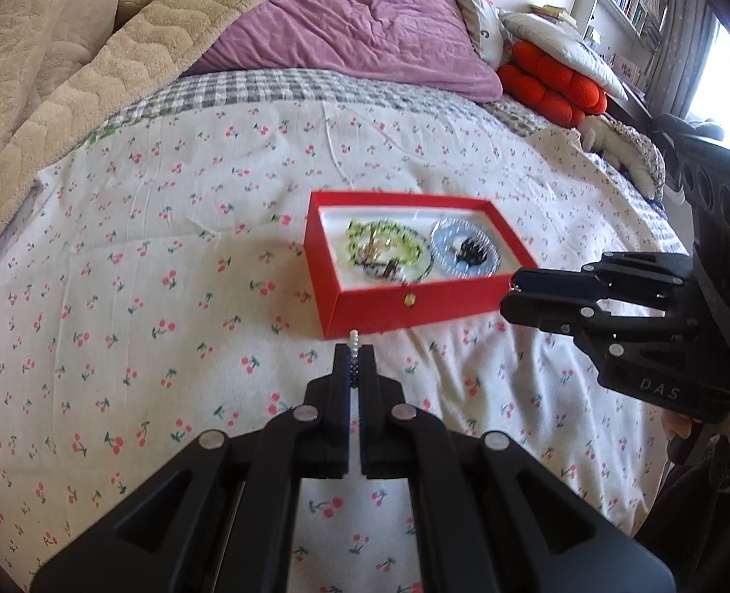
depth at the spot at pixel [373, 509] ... 14.5 cm.
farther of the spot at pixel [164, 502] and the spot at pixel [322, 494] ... The spot at pixel [322, 494].
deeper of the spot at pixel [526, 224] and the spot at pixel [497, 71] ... The spot at pixel [497, 71].
